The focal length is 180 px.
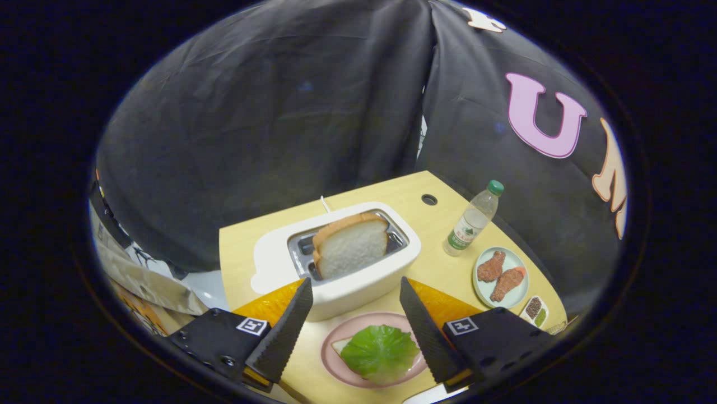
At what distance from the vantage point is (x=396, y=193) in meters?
0.592

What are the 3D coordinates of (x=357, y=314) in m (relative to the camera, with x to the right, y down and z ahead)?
(-0.010, 0.227, 0.292)

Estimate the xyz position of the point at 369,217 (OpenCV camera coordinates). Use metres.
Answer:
(0.007, 0.011, 0.197)

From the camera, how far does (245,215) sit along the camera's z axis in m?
0.648

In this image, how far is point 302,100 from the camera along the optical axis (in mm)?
472

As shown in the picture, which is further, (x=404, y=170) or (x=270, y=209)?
(x=404, y=170)

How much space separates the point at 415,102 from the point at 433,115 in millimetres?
94

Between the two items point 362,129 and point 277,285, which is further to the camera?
point 362,129

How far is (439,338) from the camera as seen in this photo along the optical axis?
2.31 inches

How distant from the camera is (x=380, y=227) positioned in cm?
21.0

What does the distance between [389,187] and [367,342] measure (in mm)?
518

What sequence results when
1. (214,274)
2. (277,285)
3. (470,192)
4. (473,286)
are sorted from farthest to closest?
(214,274) → (470,192) → (473,286) → (277,285)

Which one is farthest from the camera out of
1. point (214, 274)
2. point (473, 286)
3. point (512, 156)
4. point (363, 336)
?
point (214, 274)

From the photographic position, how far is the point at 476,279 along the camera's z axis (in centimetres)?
33.2

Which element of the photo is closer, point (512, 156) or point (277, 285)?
point (277, 285)

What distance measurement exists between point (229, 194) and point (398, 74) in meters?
0.827

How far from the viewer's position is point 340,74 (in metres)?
0.450

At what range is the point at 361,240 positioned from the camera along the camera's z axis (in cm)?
20.4

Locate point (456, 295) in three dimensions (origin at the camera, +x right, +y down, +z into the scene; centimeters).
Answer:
(21.0, 22.3, 32.9)

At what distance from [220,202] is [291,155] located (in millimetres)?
351

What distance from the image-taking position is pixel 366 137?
2.297 ft

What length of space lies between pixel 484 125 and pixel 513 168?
7.74 inches

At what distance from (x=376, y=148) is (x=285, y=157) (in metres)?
0.377
